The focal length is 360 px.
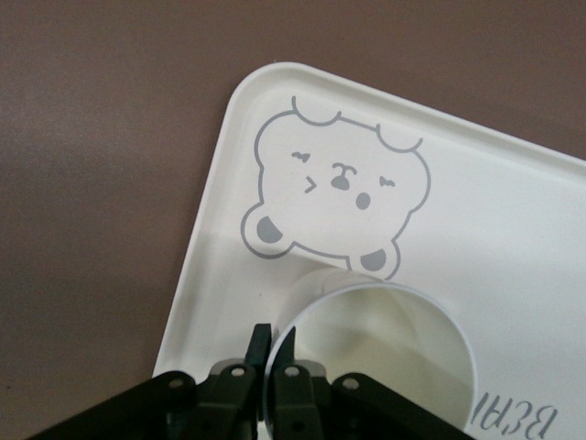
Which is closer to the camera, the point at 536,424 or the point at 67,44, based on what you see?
the point at 67,44

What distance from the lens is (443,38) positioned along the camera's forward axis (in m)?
0.21

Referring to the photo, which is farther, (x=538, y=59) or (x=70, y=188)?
(x=538, y=59)

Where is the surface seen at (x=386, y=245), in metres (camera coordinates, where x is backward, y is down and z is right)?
(-0.205, 0.012, 0.052)

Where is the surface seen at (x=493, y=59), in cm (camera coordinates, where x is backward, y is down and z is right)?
(-20.9, -9.8, 11.7)

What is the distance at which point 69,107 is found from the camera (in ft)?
0.61

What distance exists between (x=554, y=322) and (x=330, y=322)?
5.59 inches

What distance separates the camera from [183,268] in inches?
7.26

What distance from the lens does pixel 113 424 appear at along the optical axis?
0.09 m

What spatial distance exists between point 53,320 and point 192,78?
0.15 m

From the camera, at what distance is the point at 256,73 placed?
0.18 metres

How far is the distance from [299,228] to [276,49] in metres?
0.10

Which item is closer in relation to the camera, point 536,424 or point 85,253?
point 85,253

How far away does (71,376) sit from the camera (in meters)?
0.19

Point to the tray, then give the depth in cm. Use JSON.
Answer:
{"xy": [512, 211], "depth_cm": 21.1}

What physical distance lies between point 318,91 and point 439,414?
167 mm

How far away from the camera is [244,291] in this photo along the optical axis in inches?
7.77

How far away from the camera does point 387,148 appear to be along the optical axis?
0.661 feet
